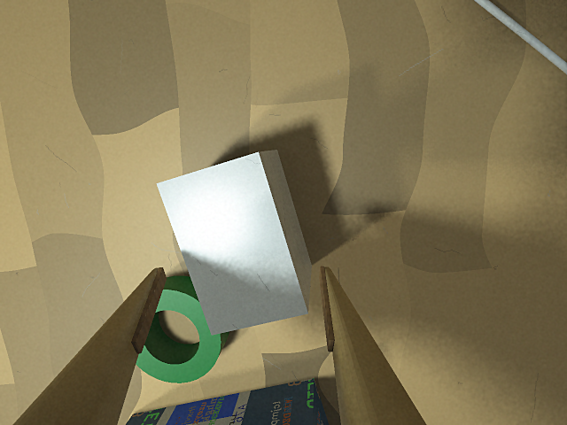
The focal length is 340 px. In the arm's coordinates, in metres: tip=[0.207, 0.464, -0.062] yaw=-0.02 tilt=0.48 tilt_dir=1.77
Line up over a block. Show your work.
Block: at (241, 241)
Going straight down, the gripper lands at: (246, 264)
Gap right in the image ≈ -0.001 m
Gap up in the image ≈ 0.009 m
Image right, in the arm's axes = (cos(yaw), sin(yaw)) = (cos(-0.02), sin(-0.02)) = (1.000, -0.020)
Image up, in the arm's axes = (-sin(yaw), cos(yaw)) = (0.020, 1.000)
Move = gap right × image right + gap up × image up = -0.001 × (1.000, -0.020) + 0.009 × (0.020, 1.000) = (-0.001, 0.009) m
Goal = tip + move = (0.207, 0.464) + (-0.001, 0.009) = (0.206, 0.473) m
Length of the move = √((-0.001)² + 0.009²) = 0.009 m
Lined up to begin with (within 0.02 m)? 0.009 < 0.02, so yes
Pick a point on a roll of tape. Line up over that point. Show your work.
Roll of tape: at (173, 353)
Going straight down, the gripper lands at: (246, 264)
Gap right in the image ≈ -0.054 m
Gap up in the image ≈ -0.071 m
Image right, in the arm's axes = (cos(yaw), sin(yaw)) = (cos(-0.02), sin(-0.02)) = (1.000, -0.020)
Image up, in the arm's axes = (-sin(yaw), cos(yaw)) = (0.020, 1.000)
Move = gap right × image right + gap up × image up = -0.054 × (1.000, -0.020) + (-0.071) × (0.020, 1.000) = (-0.055, -0.070) m
Goal = tip + move = (0.207, 0.464) + (-0.055, -0.070) = (0.152, 0.394) m
Length of the move = √((-0.055)² + (-0.070)²) = 0.089 m
Lined up to begin with (within 0.02 m)? 0.089 ≥ 0.02, so no
